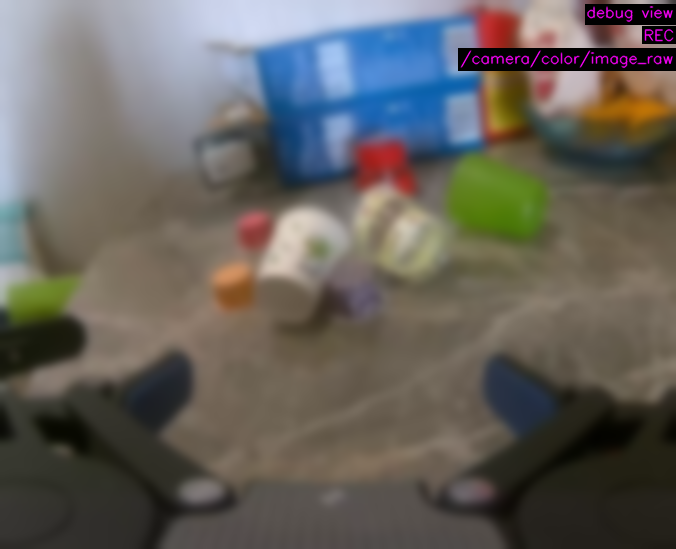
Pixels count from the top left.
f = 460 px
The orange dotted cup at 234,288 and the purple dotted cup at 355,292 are 11 cm apart.
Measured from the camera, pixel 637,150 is 46 cm away.
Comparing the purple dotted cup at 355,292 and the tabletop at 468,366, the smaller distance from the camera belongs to the tabletop.
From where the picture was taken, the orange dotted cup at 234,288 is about 40 cm away.
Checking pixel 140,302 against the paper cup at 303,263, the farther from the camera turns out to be pixel 140,302.
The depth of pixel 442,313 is 35 cm.
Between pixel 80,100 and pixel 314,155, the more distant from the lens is pixel 80,100.
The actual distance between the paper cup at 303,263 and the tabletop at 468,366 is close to 15 cm.
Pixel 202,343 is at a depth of 38 cm.
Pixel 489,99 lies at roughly 65 cm from the camera.
